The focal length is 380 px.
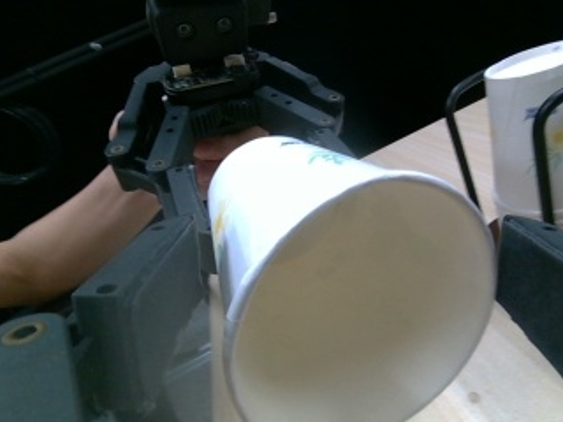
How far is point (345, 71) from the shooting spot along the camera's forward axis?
2.556ft

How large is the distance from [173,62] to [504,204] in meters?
0.207

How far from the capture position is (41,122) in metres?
0.736

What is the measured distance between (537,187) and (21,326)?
231 mm

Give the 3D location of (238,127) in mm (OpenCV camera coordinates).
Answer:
(-22, -44, 204)

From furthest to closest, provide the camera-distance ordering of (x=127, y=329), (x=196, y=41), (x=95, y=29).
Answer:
(x=95, y=29) > (x=196, y=41) > (x=127, y=329)

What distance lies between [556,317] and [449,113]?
0.205 metres

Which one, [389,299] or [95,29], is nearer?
[389,299]

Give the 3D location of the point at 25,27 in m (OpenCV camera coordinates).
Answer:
(-0.434, -0.314, 0.686)

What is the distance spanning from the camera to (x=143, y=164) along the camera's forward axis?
164 mm

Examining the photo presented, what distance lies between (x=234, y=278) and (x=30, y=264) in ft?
1.211

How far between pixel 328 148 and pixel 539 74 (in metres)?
0.118

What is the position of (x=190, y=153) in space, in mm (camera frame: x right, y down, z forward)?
(-41, -26, 181)

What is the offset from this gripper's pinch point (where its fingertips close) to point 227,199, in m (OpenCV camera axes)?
(-0.033, -0.010, 0.000)

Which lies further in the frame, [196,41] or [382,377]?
[196,41]

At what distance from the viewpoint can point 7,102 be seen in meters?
0.713

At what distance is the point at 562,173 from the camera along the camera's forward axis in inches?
7.52

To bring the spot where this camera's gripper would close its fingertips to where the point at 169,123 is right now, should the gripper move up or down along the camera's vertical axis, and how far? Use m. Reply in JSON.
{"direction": "up", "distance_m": 0.045}

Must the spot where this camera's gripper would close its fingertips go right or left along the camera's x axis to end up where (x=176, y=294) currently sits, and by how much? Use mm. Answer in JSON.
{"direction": "left", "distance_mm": 40}

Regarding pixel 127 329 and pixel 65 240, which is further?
pixel 65 240

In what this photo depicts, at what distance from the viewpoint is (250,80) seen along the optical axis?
0.195m

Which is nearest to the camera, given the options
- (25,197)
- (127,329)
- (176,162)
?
(127,329)

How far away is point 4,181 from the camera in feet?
2.494

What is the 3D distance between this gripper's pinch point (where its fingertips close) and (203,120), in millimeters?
109

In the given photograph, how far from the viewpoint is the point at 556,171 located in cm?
19.2

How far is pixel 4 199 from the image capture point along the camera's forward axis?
2.529 feet

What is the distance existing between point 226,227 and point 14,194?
0.840 metres
